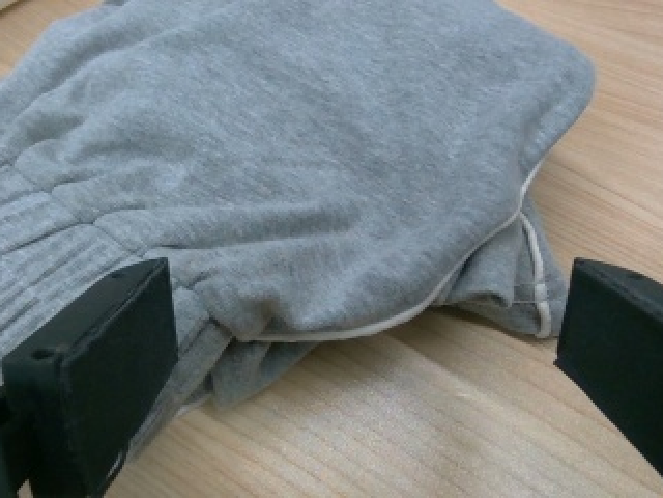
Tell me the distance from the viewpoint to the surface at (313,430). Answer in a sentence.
As far as I can tell, the surface at (313,430) is 140 mm from the camera.
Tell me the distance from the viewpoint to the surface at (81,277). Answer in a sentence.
As far as I can tell, the surface at (81,277) is 118 mm from the camera.
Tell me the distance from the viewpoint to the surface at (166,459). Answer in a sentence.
As far as I can tell, the surface at (166,459) is 136 mm from the camera.
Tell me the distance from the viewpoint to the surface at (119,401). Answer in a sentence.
As far as I can tell, the surface at (119,401) is 70 mm from the camera.
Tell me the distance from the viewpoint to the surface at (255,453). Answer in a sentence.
As far as I can tell, the surface at (255,453) is 137 mm from the camera.
